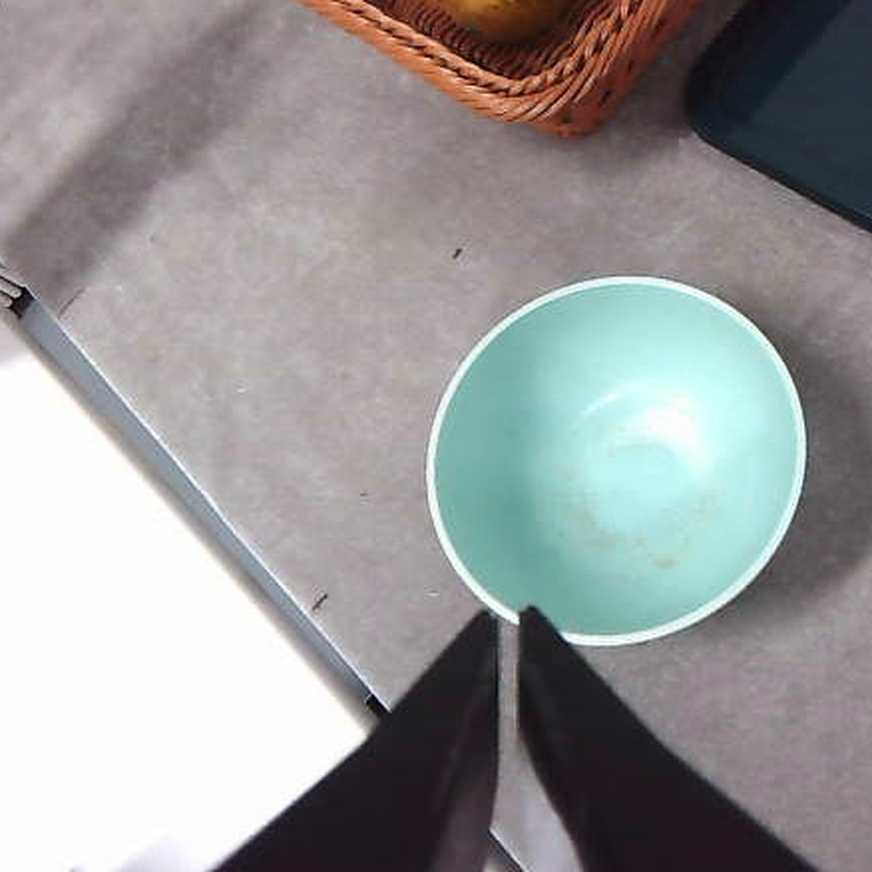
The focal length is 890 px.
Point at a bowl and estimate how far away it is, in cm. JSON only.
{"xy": [618, 450], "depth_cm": 33.5}
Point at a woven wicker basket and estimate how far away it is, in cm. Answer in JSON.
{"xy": [560, 82], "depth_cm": 32.4}
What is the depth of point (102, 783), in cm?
36.0
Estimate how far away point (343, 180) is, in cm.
42.6
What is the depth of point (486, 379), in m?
0.312
